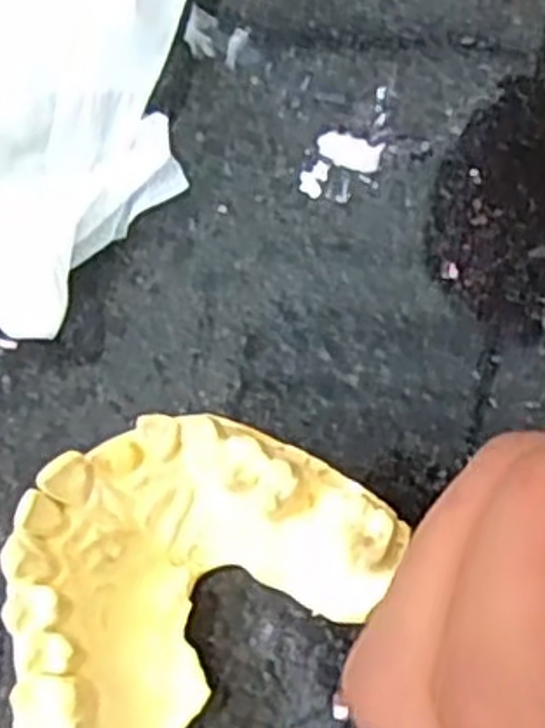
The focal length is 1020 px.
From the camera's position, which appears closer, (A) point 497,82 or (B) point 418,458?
(B) point 418,458

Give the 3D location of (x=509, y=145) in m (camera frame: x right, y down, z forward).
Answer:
(0.050, -0.046, 0.209)

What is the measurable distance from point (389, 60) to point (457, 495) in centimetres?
12.9

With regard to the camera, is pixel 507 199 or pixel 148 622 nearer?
pixel 148 622

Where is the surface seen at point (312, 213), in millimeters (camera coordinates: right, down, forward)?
(9, -31, 209)

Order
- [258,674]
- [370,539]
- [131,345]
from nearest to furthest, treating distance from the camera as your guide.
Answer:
1. [370,539]
2. [258,674]
3. [131,345]

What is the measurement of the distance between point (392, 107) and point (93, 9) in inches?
2.54

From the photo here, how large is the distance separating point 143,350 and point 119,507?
3.7cm

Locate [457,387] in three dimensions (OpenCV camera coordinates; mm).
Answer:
(36, 5, 195)

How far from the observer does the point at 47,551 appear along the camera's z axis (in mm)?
172

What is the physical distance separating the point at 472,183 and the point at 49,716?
12.7 centimetres

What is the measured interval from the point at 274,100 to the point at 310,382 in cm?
6.3

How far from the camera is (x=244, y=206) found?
21.1 cm

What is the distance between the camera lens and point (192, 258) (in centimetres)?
20.9

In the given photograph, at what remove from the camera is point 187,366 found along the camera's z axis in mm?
202

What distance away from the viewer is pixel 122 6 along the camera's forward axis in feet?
0.68

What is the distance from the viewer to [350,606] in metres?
0.17

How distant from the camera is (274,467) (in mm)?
170

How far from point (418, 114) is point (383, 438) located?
0.233 feet

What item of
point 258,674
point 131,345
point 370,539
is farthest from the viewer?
point 131,345

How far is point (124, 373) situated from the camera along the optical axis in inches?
7.96

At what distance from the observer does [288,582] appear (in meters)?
0.18

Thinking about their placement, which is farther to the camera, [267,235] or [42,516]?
[267,235]
